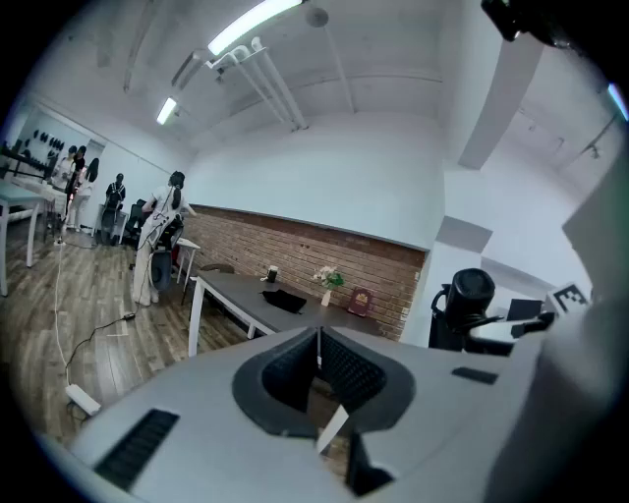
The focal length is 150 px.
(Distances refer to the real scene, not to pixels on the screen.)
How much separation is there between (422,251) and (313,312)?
40.47 inches

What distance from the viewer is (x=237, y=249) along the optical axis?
1.906 m

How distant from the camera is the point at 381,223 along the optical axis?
3.792ft

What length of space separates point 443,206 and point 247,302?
1404 mm

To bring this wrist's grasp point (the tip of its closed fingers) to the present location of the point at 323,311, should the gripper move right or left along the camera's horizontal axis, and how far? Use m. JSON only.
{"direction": "right", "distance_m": 0.049}

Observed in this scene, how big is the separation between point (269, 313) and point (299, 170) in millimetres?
1566

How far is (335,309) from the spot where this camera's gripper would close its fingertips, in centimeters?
111.1

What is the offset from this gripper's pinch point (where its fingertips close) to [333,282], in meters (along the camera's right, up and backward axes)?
(0.136, -0.192, -1.056)

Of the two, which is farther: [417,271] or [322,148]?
[322,148]

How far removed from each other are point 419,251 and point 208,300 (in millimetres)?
2725

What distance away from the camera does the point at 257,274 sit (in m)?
1.683

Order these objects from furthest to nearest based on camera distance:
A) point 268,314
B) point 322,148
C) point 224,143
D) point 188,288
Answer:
point 224,143 > point 188,288 > point 322,148 > point 268,314

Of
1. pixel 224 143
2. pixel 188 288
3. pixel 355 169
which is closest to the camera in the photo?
pixel 355 169

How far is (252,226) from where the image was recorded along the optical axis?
1.888 m

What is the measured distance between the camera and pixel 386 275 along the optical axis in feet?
3.899

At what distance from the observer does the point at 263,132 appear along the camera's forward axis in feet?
7.050

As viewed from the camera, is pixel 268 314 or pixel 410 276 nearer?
pixel 268 314

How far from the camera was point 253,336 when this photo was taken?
4.811 feet

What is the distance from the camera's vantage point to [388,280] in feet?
3.853

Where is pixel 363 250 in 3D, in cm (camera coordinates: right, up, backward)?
(43.1, 1.6, -130.9)

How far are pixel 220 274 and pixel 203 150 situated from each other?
183.39 inches

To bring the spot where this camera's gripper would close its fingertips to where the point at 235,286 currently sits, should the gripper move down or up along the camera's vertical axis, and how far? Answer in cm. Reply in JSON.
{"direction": "down", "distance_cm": 17.7}

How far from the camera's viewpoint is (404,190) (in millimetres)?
1131

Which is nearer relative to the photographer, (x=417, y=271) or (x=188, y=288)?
(x=417, y=271)

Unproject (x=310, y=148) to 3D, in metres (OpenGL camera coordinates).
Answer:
(-0.069, 1.283, -1.626)

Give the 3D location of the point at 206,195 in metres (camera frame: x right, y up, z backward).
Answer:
(-2.086, 1.075, -2.377)

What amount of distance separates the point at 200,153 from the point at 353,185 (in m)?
4.882
